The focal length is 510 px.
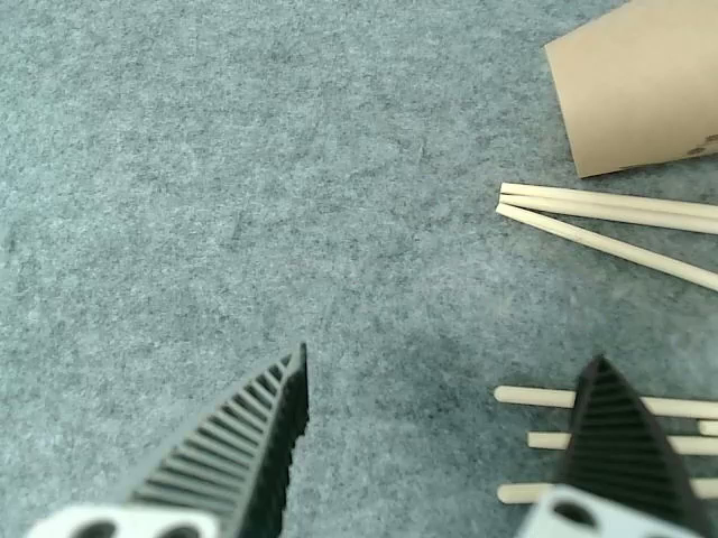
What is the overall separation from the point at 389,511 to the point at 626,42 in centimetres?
16.8

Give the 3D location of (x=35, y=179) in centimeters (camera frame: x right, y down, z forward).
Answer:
(-13.1, -3.5, 21.5)

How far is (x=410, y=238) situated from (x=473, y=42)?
0.093 meters

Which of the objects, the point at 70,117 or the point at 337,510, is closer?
the point at 337,510

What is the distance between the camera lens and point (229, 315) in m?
0.188

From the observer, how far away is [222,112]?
21.8 cm

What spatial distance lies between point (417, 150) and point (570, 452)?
135mm

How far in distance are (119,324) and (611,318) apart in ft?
0.570

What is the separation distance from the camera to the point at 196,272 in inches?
7.66

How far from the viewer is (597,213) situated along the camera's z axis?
177 mm

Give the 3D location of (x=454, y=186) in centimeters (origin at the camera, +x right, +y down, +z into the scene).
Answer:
(4.1, -2.9, 19.3)

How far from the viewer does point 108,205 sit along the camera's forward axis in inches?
8.21

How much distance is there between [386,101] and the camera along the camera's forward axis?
21.0 cm

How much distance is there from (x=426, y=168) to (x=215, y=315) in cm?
9.8

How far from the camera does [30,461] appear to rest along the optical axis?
177 millimetres

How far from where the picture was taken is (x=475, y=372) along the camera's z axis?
0.169 meters

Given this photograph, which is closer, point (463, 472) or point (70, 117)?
point (463, 472)

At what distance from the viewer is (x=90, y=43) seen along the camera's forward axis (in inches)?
9.30

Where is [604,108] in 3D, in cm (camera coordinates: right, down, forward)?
(8.6, -5.2, 17.2)

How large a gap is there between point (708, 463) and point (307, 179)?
163mm
